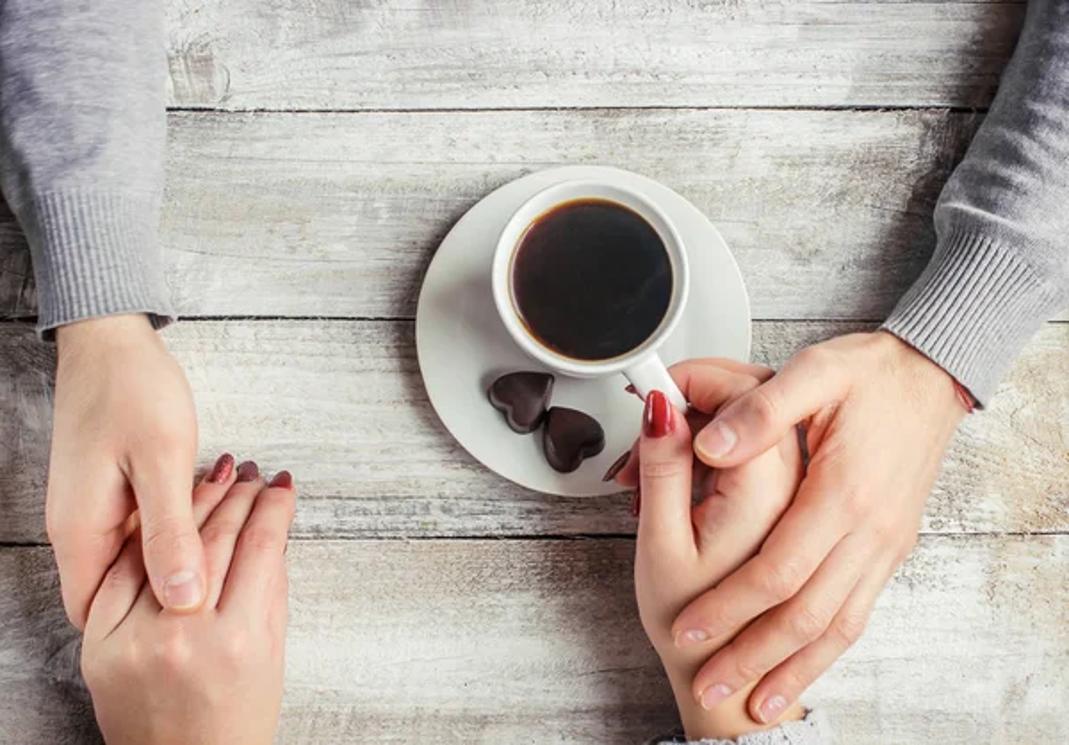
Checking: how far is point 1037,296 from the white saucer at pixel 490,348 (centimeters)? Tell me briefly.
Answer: Roughly 24.5 cm.
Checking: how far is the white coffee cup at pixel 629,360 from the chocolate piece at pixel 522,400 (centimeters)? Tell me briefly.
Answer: Roughly 5.9 cm.
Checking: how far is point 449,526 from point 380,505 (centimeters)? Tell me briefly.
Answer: Roughly 3.4 cm.
